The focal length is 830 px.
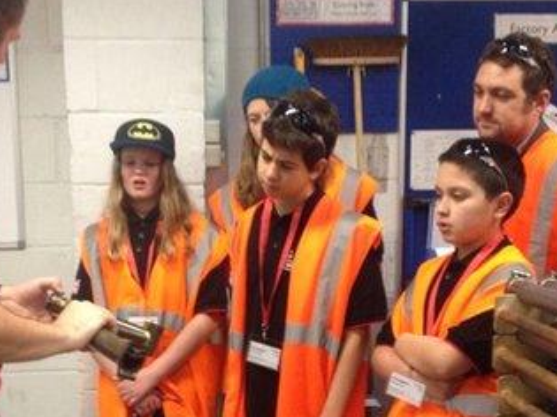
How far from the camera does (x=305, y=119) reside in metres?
2.14

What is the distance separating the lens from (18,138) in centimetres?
280

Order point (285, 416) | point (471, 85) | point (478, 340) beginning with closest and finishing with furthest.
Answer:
point (478, 340)
point (285, 416)
point (471, 85)

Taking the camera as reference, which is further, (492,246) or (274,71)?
(274,71)

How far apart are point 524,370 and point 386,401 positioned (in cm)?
149

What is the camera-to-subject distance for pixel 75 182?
2500 millimetres

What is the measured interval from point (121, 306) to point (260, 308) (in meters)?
0.43

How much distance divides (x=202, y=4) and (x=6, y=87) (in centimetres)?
76

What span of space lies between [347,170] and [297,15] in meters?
0.65

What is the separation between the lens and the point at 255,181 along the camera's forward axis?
2.51 m

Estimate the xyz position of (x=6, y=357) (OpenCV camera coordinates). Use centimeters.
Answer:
(-42, 23, 128)

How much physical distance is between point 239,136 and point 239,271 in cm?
82

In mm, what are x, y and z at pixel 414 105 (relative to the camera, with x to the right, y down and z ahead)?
(475, -360, 2947)

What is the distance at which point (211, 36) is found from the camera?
2.74 m

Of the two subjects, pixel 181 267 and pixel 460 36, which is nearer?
pixel 181 267

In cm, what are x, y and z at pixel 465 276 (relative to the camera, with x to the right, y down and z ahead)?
(40, 14, 177)

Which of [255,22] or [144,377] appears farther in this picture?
[255,22]

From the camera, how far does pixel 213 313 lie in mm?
2348

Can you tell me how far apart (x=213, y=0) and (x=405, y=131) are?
80 centimetres

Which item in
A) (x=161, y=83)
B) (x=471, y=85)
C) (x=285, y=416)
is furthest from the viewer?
(x=471, y=85)

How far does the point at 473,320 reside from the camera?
1702 millimetres

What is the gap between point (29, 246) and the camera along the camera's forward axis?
9.37 ft

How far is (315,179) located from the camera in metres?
2.21
